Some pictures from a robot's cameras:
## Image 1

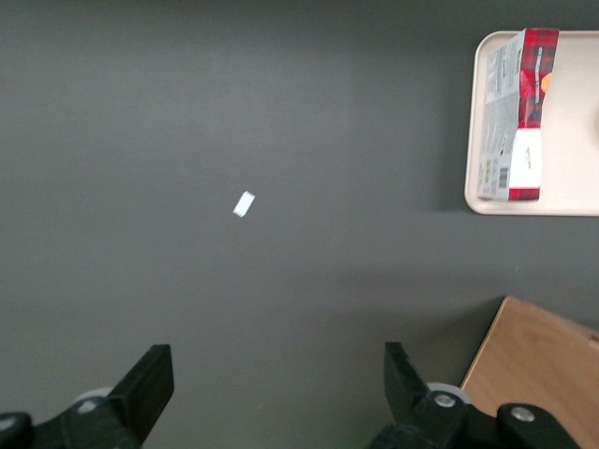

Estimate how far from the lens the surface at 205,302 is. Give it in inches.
23.6 in
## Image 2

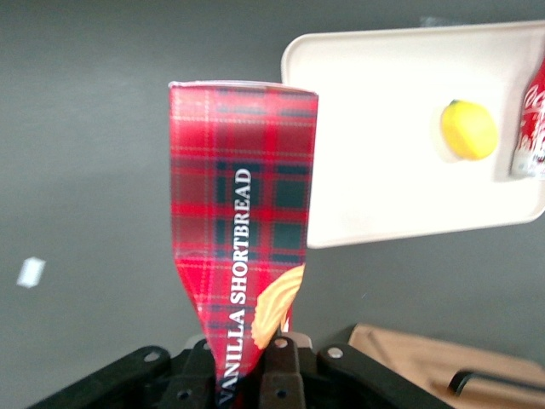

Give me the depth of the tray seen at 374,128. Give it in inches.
17.0 in
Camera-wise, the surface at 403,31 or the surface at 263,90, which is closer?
the surface at 263,90
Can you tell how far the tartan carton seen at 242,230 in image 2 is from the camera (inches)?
3.7 in
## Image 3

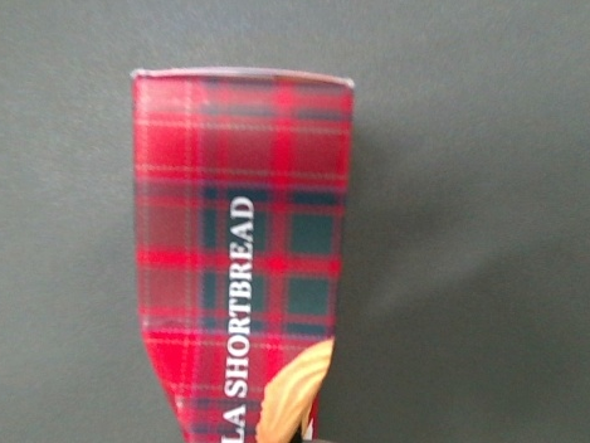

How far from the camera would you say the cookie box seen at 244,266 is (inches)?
3.8 in
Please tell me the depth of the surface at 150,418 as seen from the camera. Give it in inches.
8.4 in
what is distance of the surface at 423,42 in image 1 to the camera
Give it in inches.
21.1 in
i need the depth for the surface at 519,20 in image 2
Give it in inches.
16.6 in
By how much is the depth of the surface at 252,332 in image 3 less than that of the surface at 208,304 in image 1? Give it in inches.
19.8 in
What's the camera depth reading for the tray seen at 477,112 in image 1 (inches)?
21.6 in
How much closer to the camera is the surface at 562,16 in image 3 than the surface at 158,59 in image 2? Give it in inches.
7.6 in
